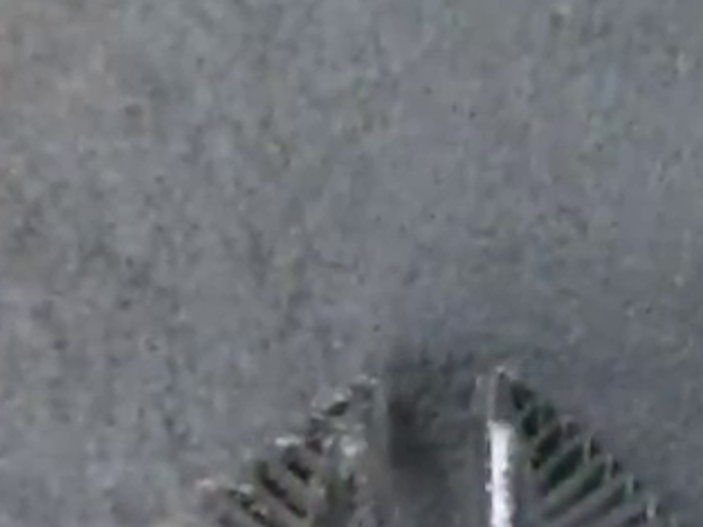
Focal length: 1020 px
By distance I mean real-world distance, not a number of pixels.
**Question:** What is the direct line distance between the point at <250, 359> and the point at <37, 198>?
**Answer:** 1.2 inches

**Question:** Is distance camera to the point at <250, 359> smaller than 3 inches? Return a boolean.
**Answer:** false

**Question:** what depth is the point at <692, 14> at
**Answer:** 4.5 inches

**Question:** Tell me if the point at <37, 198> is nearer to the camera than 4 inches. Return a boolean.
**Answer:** false

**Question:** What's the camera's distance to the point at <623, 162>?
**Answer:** 4.7 inches

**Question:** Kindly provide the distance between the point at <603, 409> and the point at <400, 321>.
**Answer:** 1.1 inches

